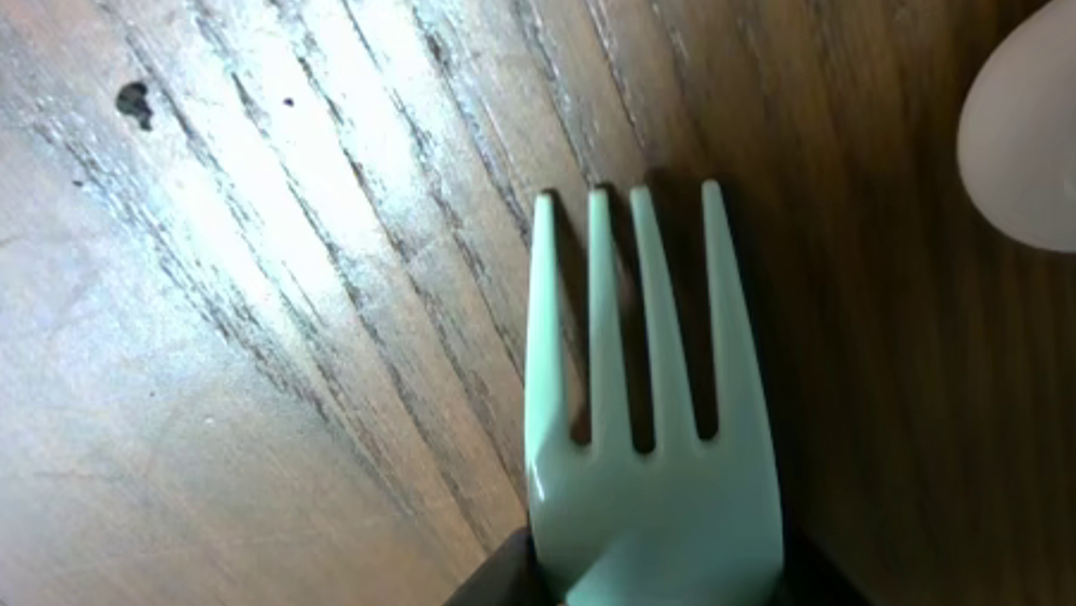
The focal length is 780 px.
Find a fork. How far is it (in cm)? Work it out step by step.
Pixel: (657, 523)
Edge pixels: (526, 469), (770, 447)
Size in pixels = sqrt((770 - 526)**2 + (469 - 447)**2) = 245 px
Actual size ~ 2.5 cm
Distance from the camera = focal length * actual size / size in pixels = 780 * 2.5 / 245 = 8.0 cm
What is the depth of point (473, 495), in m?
0.092
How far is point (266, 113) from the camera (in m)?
0.069
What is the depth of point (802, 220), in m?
0.071
